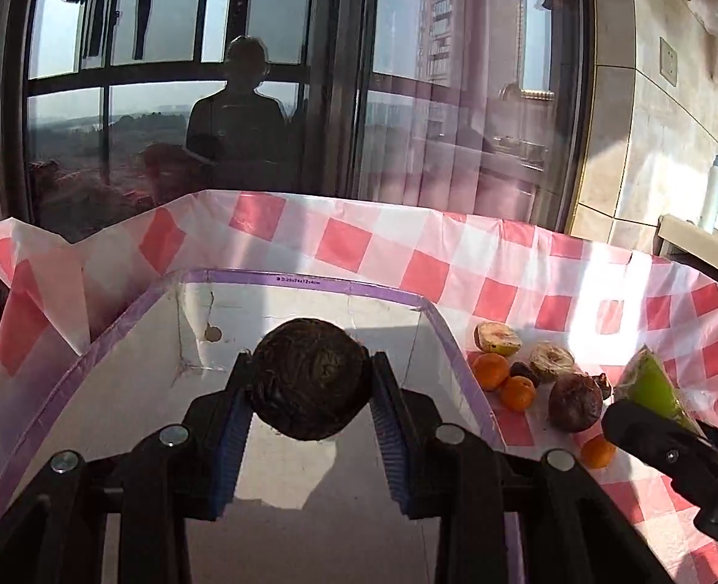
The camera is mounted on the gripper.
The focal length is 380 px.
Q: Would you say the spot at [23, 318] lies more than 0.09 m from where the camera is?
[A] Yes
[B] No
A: [A]
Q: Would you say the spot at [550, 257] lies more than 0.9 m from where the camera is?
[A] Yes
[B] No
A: [B]
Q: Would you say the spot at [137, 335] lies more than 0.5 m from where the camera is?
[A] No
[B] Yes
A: [A]
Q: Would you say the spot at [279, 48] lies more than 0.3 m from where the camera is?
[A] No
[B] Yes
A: [B]
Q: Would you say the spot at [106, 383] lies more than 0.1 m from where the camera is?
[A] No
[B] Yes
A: [B]
